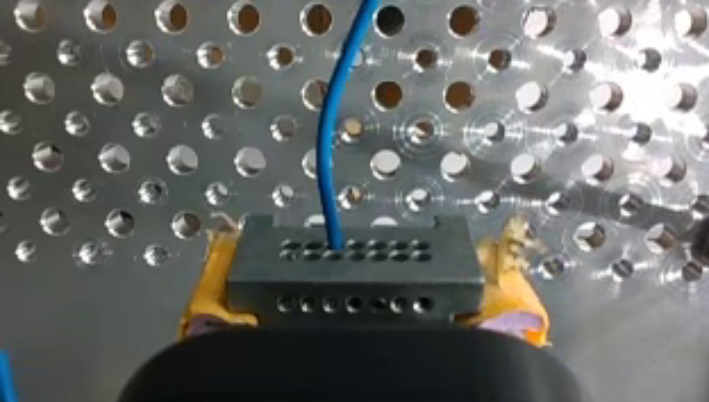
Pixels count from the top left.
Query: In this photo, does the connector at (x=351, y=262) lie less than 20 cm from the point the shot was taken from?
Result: yes
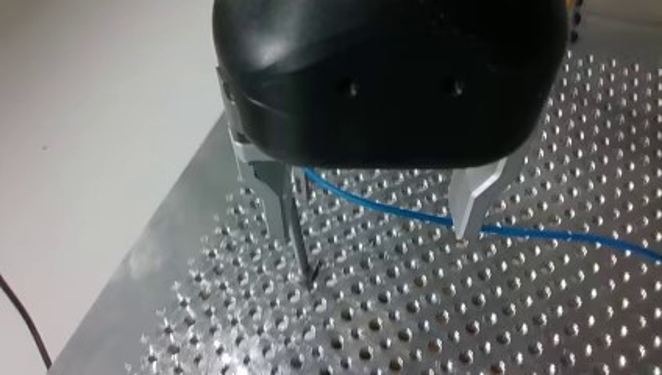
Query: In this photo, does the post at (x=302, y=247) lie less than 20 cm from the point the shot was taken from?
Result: no
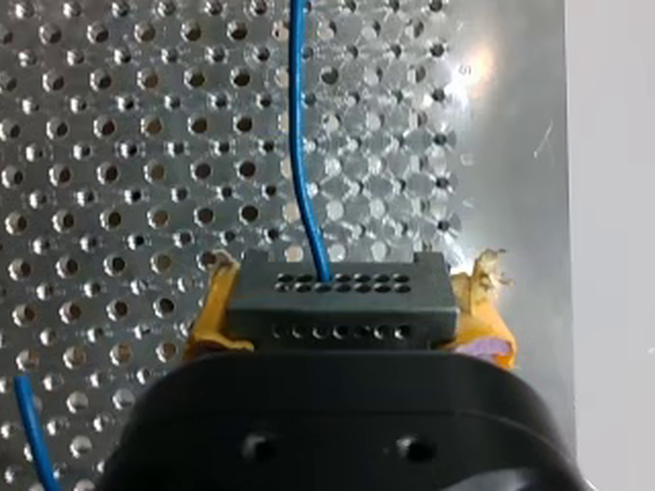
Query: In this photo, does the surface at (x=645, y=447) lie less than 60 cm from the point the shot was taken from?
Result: yes
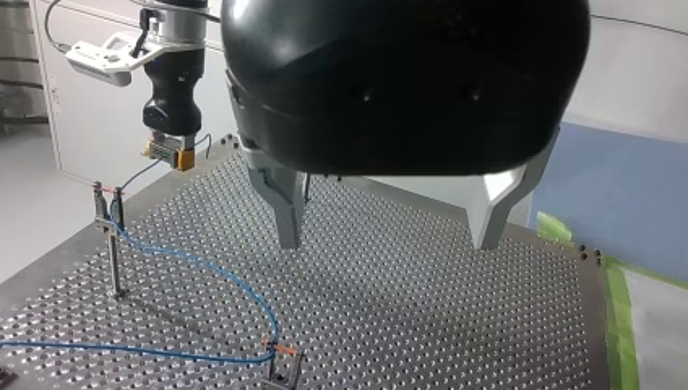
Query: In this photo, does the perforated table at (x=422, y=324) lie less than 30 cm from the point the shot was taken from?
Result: no
